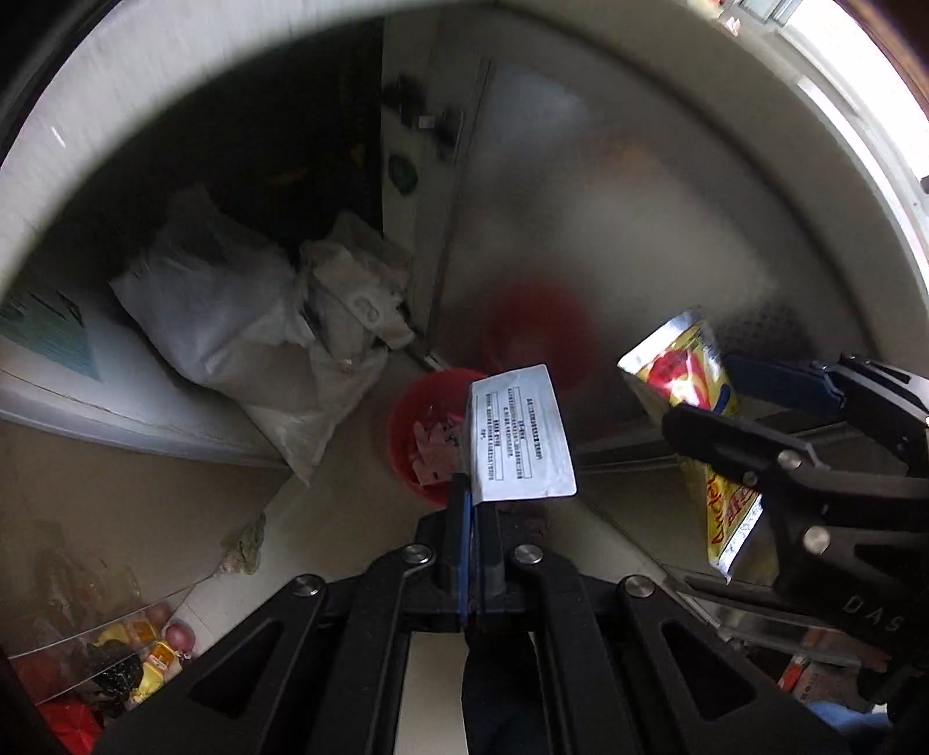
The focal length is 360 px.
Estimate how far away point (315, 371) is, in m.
0.607
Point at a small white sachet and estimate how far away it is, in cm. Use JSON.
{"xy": [520, 436], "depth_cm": 11.9}
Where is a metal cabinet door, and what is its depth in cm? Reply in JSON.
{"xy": [610, 233], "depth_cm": 22.7}
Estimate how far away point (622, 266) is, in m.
0.245
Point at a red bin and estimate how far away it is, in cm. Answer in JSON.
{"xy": [418, 427], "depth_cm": 70.1}
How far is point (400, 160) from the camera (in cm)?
30.7
